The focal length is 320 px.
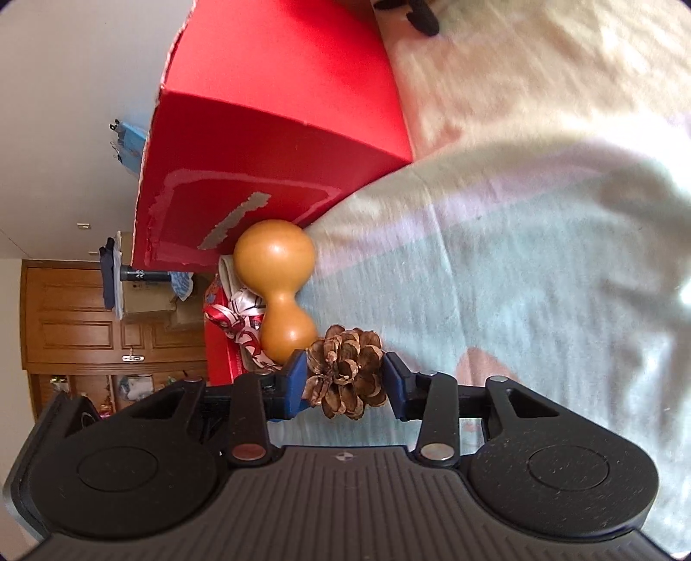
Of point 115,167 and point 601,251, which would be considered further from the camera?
point 115,167

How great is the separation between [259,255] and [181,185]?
70 mm

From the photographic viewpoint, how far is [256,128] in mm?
123

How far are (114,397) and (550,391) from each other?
2878 millimetres

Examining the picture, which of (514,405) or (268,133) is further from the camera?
(268,133)

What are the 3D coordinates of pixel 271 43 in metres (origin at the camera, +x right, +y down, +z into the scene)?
(-0.035, -0.113, 0.121)

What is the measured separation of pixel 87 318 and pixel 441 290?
2809mm

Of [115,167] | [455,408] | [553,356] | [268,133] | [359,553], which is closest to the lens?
[359,553]

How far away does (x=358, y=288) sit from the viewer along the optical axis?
19.8cm

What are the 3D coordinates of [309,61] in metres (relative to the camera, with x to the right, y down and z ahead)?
(-0.018, -0.109, 0.134)

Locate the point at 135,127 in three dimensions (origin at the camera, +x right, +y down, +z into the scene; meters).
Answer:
(-0.670, -0.484, 0.783)

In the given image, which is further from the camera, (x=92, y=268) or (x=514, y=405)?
(x=92, y=268)

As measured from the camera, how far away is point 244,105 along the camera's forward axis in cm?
10.8

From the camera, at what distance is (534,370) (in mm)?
110

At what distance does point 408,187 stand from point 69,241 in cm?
231.4

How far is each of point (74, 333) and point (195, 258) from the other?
2594 millimetres

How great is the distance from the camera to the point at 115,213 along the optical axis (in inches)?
52.47

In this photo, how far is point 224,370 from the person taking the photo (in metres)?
0.278

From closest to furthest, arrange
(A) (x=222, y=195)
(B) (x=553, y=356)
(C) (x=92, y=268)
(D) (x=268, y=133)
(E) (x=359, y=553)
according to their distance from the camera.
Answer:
1. (E) (x=359, y=553)
2. (B) (x=553, y=356)
3. (D) (x=268, y=133)
4. (A) (x=222, y=195)
5. (C) (x=92, y=268)

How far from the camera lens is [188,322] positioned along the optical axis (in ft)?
4.205

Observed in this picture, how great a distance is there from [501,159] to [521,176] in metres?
0.013

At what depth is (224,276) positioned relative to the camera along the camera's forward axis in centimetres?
25.7

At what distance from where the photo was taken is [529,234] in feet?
0.372
